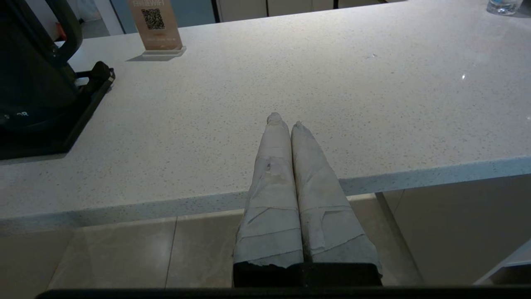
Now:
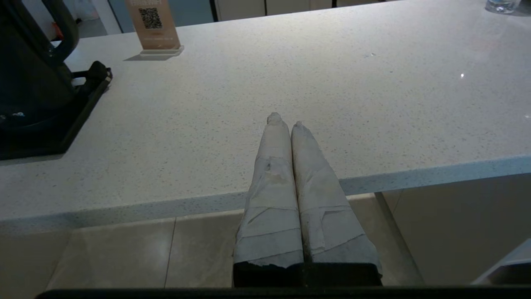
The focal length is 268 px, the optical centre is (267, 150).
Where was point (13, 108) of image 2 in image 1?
[16, 108]
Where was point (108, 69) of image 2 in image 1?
[111, 69]
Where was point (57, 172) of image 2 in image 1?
[60, 171]
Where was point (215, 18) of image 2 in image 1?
[217, 19]
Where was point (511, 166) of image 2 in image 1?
[512, 167]
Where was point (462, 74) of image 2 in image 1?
[463, 76]
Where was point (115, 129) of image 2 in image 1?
[118, 129]
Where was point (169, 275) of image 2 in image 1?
[170, 275]
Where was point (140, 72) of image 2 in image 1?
[143, 73]
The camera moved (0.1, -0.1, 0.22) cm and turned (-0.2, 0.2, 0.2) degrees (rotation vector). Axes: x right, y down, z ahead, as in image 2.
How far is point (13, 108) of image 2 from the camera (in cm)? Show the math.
In image 1: (16, 108)
Lens distortion: small
Corrected for the turn = (16, 108) rotated by (0.2, -0.2, -0.2) degrees = (14, 108)
Disparity in x = 14 - 13 = 1 px, too small to triangulate
Depth by eye: about 41.1 cm
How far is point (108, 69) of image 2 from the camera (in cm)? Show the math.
In image 1: (111, 69)
Lens distortion: small
Corrected for the turn = (111, 69) rotated by (0.2, -0.2, -0.2) degrees = (109, 68)
Disparity in x = 109 - 108 = 1 px, too small to triangulate
Depth by eye: about 54.0 cm
